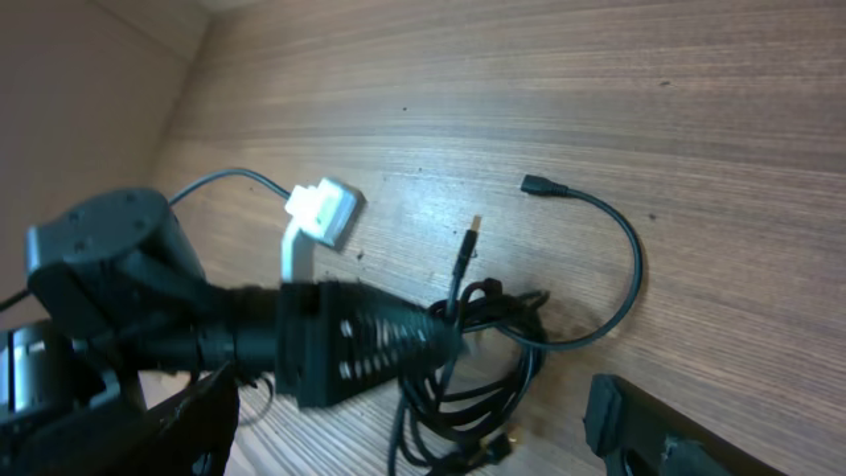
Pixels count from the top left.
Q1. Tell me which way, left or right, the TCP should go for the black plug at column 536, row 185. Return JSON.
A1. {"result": "right"}

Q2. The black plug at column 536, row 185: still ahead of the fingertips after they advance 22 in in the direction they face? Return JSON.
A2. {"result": false}

